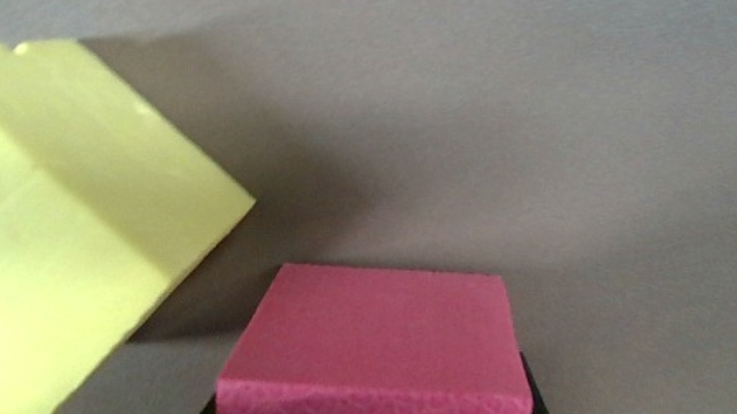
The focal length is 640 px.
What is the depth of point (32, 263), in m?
0.113
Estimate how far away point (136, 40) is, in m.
0.165
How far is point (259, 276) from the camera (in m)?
0.176
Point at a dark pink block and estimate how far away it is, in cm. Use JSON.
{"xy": [373, 381], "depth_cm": 11.8}
